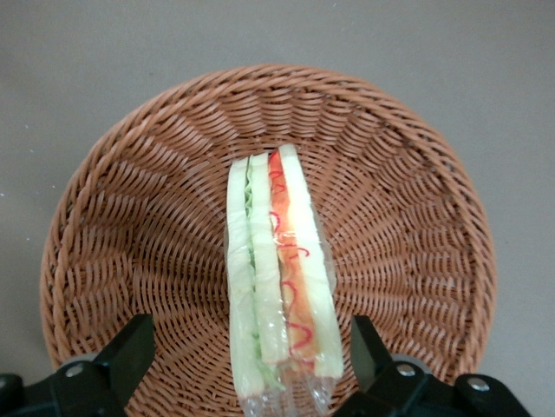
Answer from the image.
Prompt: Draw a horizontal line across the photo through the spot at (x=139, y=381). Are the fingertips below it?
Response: no

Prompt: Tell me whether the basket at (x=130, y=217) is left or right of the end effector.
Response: left

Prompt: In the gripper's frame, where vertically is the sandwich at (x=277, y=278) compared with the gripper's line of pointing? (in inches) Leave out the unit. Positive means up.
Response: 0.8

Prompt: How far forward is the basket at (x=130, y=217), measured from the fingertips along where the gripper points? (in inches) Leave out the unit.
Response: 3.3

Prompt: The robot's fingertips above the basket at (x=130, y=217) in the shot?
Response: no

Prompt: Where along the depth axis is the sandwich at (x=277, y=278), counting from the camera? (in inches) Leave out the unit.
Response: 6.6

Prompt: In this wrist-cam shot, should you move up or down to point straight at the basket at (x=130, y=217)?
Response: up

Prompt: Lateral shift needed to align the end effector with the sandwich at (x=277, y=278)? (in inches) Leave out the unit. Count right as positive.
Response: 0.4

